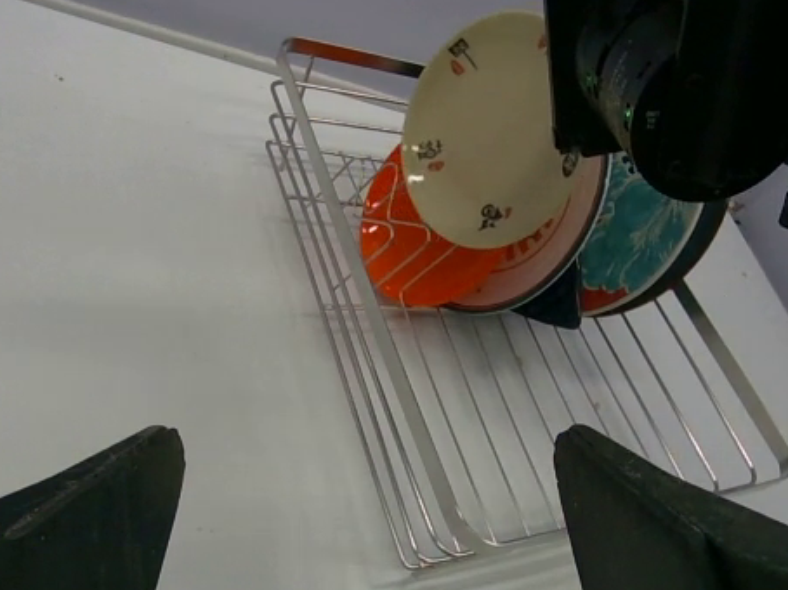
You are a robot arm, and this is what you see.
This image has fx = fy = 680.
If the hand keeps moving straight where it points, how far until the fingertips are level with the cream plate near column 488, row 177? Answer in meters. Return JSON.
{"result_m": 0.321}
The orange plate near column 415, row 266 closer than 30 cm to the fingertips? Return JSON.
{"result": false}
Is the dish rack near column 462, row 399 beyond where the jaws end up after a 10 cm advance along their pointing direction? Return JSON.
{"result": true}
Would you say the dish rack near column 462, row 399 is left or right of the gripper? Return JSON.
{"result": "right"}
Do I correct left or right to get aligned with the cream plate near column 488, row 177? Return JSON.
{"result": "right"}
